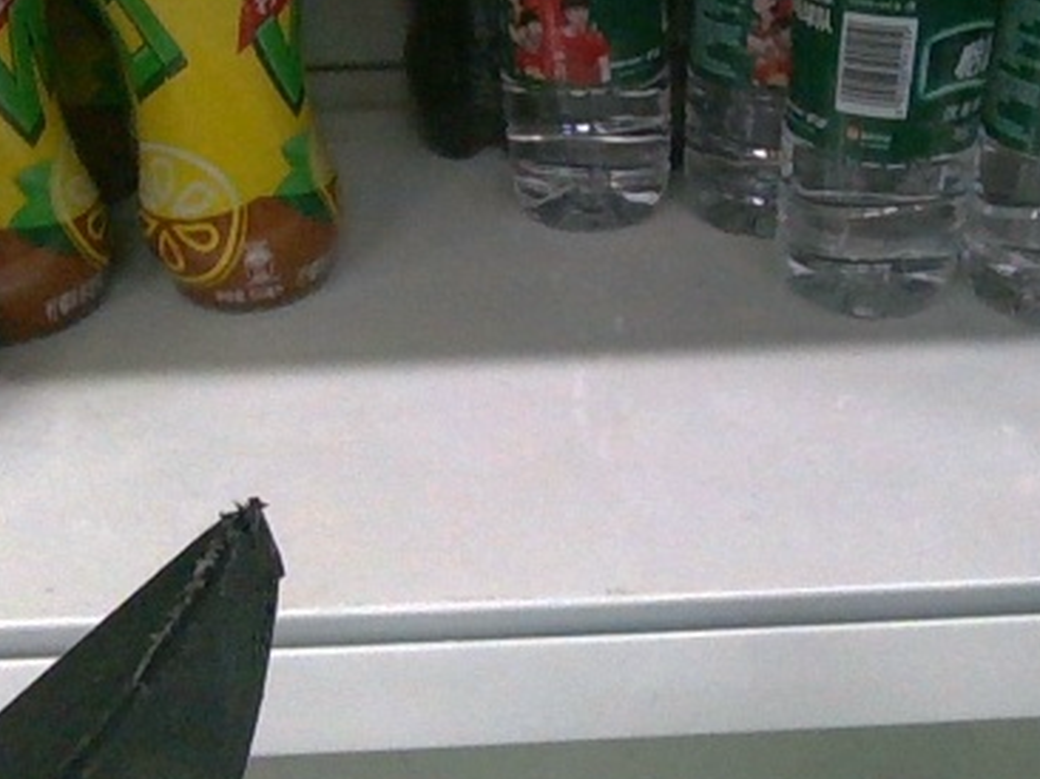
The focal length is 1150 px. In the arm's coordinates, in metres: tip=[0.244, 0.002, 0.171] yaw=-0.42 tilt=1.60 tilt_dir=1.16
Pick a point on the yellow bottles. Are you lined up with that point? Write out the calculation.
Yellow bottles: pixel (188, 18)
Where the gripper would land if lowered vertically: below the image
Offset right in the image ≈ -0.142 m
Offset up in the image ≈ 0.259 m
Image right, in the arm's axes = (cos(yaw), sin(yaw)) = (cos(-0.42), sin(-0.42)) = (0.913, -0.408)
Image up, in the arm's axes = (-sin(yaw), cos(yaw)) = (0.408, 0.913)
Move = offset right · image right + offset up · image up = -0.142 · (0.913, -0.408) + 0.259 · (0.408, 0.913) = (-0.024, 0.294) m
Target = tip + move = (0.244, 0.002) + (-0.024, 0.294) = (0.220, 0.296) m
Length of the move = √((-0.024)² + 0.294²) = 0.295 m
Lined up (within 0.02 m)? 0.295 ≥ 0.02, so no
